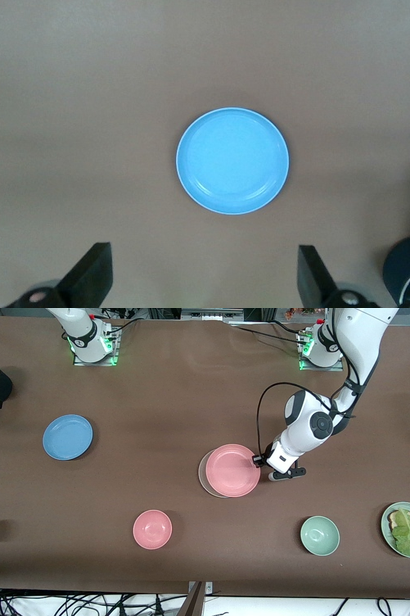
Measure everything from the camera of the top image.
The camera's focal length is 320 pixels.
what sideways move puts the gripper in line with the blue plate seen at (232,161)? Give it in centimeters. Just about 2 cm to the right.
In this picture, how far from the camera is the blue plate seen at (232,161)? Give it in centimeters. Maybe 58 cm.
